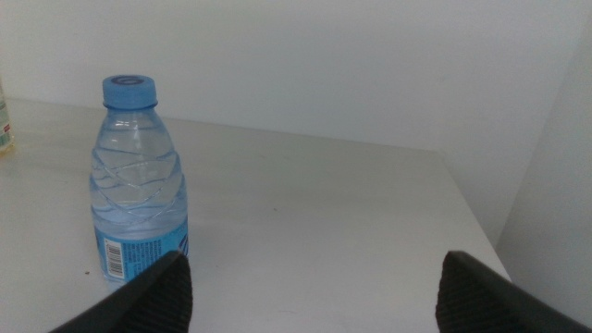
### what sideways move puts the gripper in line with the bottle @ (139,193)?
Approximately 112 millimetres left.

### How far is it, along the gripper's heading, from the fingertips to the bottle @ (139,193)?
Around 155 millimetres forward.

